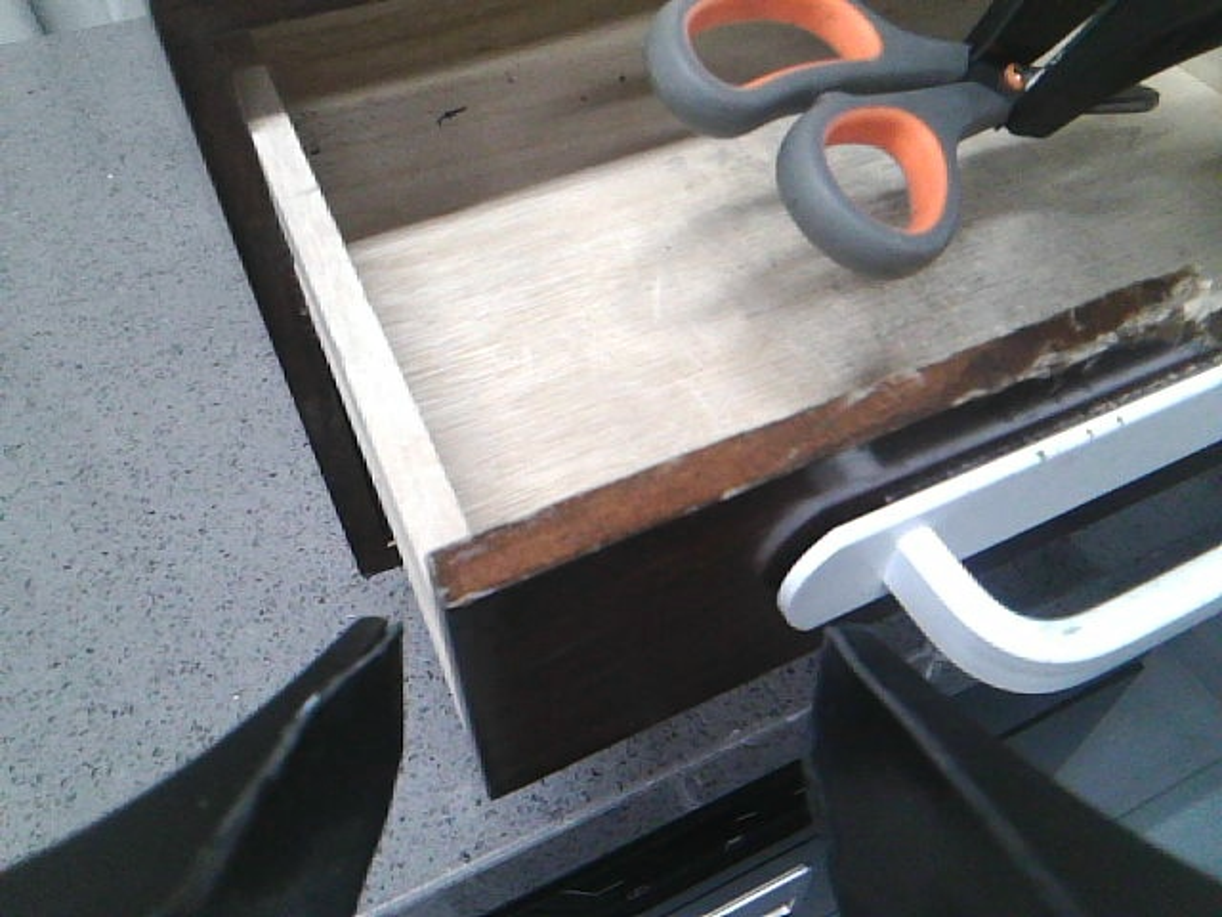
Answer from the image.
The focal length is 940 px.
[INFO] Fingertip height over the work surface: 0.185 metres.
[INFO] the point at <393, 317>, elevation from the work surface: 0.116 metres.
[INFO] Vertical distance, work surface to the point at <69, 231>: 0.000 metres.
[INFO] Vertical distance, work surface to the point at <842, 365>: 0.116 metres.
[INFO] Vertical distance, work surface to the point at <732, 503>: 0.183 metres.
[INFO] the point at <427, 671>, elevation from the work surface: 0.000 metres.
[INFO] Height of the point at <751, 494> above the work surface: 0.184 metres.
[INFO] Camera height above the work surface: 0.293 metres.
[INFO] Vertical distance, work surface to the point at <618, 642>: 0.155 metres.
